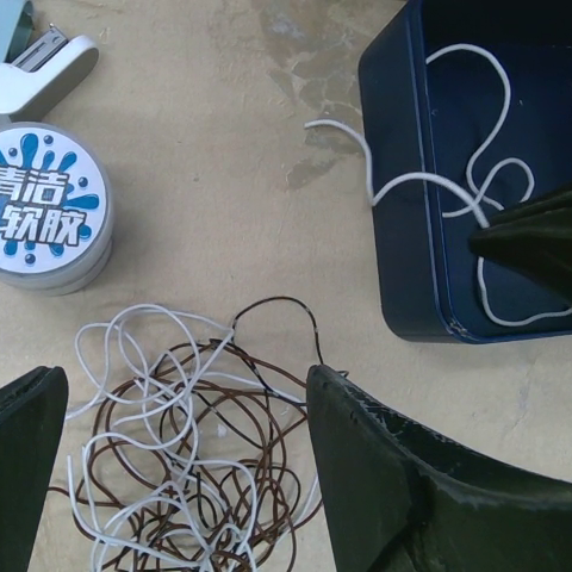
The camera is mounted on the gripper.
- What's the sideways direction that gets the gripper clear of the round tin near <26, 190>?
Options: right | left
- right
- Would the gripper fingertips overshoot the round tin near <26, 190> given a forward move of 5.4 centimetres?
Options: Yes | No
- No
